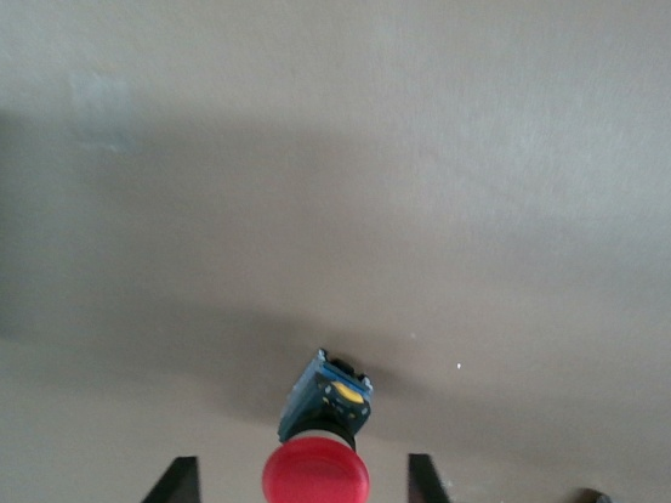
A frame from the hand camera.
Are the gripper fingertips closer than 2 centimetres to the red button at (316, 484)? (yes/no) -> yes
